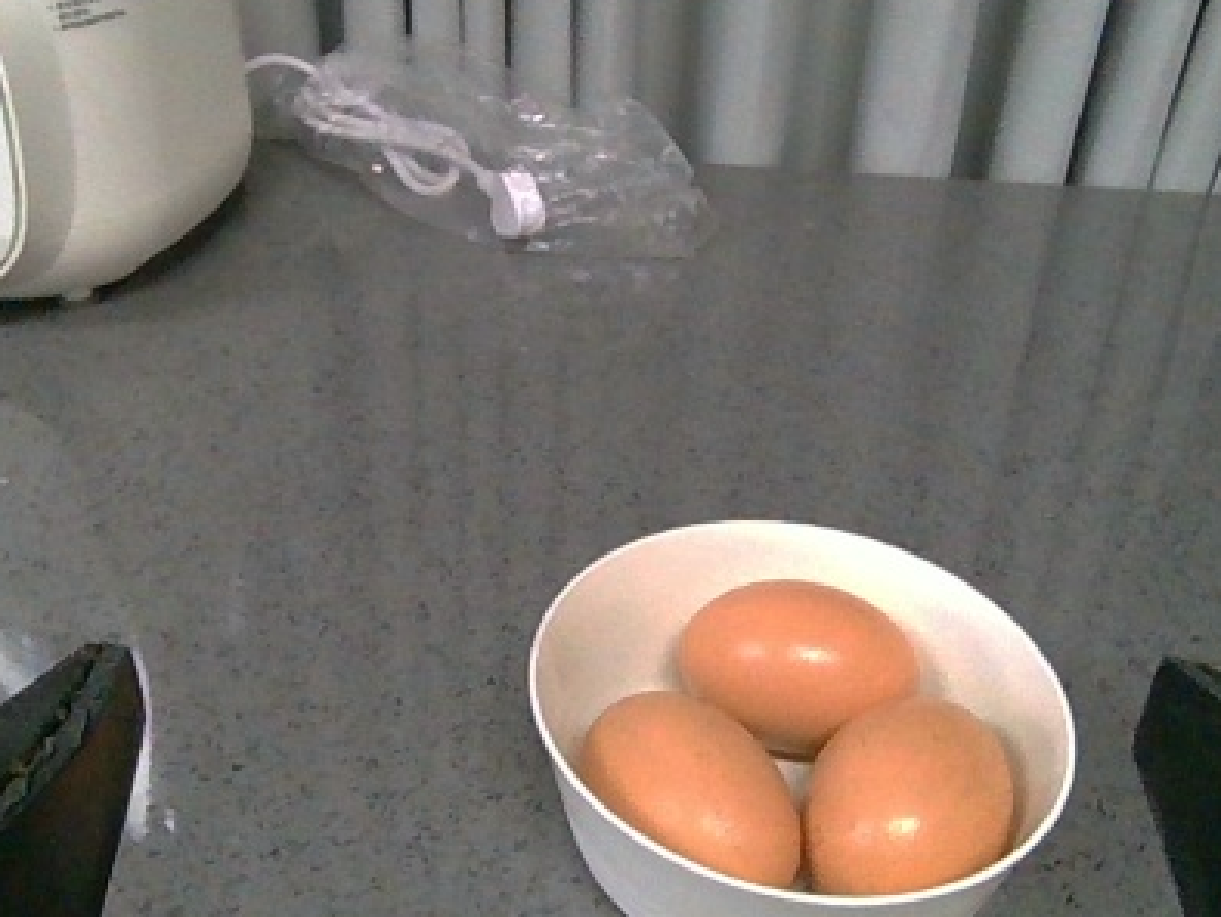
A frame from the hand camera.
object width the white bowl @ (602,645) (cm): 11.3
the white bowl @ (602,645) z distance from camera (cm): 30.3
